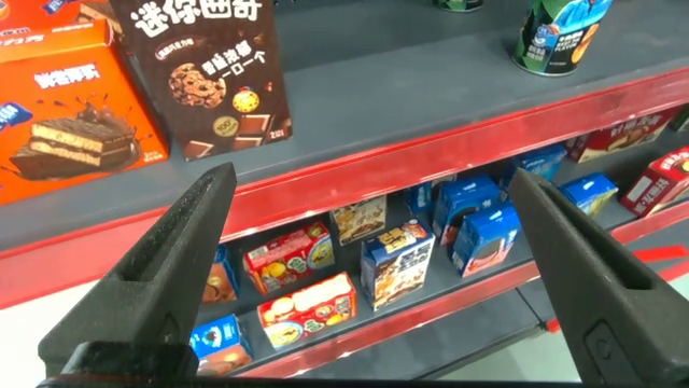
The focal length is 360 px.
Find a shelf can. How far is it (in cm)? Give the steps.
Position in the image: (563, 21)
Edge pixels: (526, 19), (589, 43)
Size in pixels = √((589 − 526)² + (43 − 19)²) = 67 px
Actual size ≈ 6.4 cm
Depth = focal length × actual size ÷ size in pixels = 360 × 6.4 ÷ 67 = 34.4 cm
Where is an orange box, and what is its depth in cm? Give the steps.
Position in the image: (80, 135)
Edge pixels: (44, 30), (85, 181)
Size in pixels = √((85 − 44)² + (181 − 30)²) = 156 px
Actual size ≈ 9.9 cm
Depth = focal length × actual size ÷ size in pixels = 360 × 9.9 ÷ 156 = 22.8 cm
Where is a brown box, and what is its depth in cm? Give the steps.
Position in the image: (201, 44)
Edge pixels: (146, 81), (279, 60)
Size in pixels = √((279 − 146)² + (81 − 60)²) = 135 px
Actual size ≈ 8.2 cm
Depth = focal length × actual size ÷ size in pixels = 360 × 8.2 ÷ 135 = 21.9 cm
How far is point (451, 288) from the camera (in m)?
0.63
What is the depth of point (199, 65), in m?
0.22
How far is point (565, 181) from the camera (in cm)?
79.2
